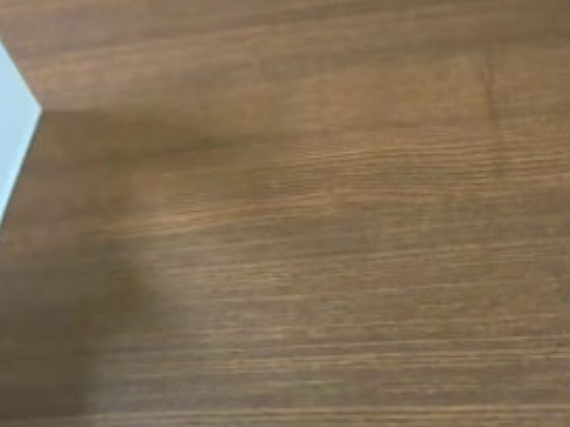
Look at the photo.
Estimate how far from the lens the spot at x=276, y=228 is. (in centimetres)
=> Close to 29.4 cm.
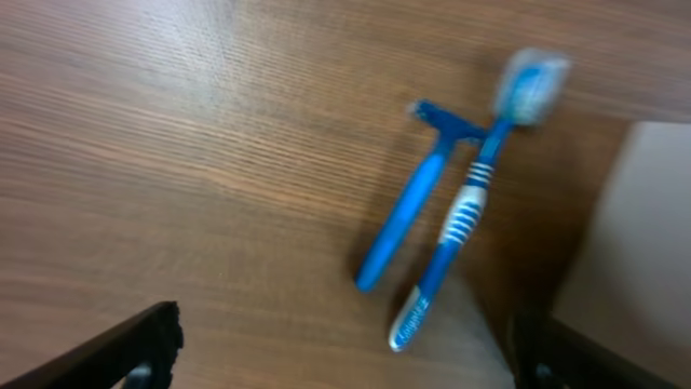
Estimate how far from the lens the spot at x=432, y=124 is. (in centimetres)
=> Close to 18.9 cm.
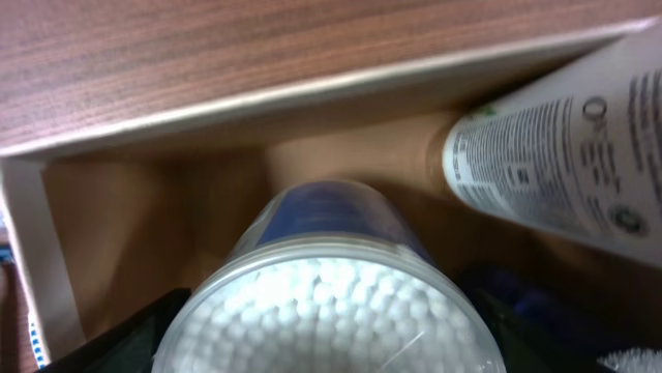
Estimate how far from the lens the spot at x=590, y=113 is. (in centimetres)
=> Close to 7.4 cm.
